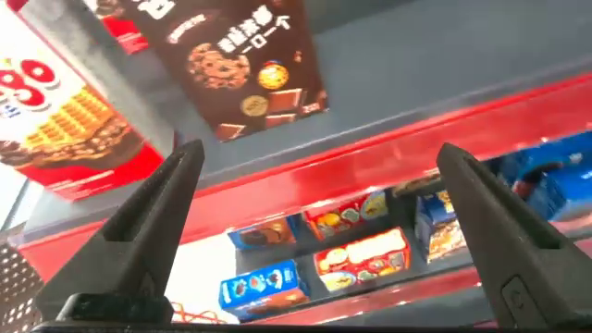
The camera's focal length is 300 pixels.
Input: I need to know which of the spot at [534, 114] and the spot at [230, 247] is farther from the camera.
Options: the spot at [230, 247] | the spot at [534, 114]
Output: the spot at [230, 247]
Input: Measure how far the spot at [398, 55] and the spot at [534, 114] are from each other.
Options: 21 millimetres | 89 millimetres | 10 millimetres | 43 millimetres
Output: 89 millimetres
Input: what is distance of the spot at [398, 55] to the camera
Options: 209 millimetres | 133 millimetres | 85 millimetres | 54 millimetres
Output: 209 millimetres
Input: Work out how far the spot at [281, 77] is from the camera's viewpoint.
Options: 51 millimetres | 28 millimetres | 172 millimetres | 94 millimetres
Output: 172 millimetres
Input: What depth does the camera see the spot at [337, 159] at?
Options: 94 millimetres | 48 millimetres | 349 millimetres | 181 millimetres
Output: 181 millimetres
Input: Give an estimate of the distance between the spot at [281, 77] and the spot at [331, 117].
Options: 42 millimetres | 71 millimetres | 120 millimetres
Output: 42 millimetres
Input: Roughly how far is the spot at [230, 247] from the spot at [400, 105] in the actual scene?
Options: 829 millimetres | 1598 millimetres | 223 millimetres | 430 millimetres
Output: 430 millimetres
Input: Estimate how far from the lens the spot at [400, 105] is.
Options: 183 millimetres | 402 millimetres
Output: 183 millimetres
